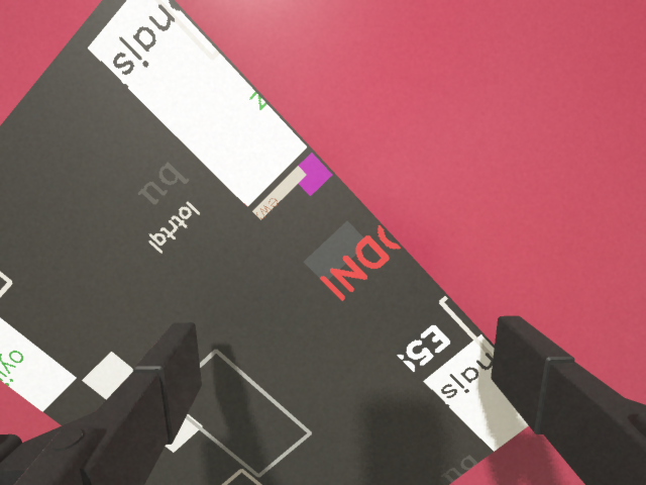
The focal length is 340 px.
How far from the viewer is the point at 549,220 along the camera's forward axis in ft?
0.469

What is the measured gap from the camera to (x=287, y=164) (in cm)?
11.8

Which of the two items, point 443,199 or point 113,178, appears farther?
point 443,199

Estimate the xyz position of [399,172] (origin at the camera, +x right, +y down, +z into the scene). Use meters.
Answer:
(0.031, -0.028, 0.138)

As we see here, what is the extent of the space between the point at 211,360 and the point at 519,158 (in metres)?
0.146

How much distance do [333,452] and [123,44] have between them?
0.170 meters

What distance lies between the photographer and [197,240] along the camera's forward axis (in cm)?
12.4

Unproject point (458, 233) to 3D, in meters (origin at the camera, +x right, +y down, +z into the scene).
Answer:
(0.057, -0.004, 0.144)

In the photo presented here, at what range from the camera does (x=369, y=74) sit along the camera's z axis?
13.0 centimetres

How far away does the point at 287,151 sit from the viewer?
0.117 m

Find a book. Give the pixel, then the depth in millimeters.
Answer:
(234, 251), 125 millimeters

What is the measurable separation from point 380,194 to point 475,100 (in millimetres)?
51

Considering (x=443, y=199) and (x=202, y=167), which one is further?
(x=443, y=199)

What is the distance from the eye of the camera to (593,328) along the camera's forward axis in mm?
154

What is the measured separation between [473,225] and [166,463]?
16.4cm

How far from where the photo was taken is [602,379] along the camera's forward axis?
6.29 inches

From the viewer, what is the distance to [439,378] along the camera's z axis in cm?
13.7
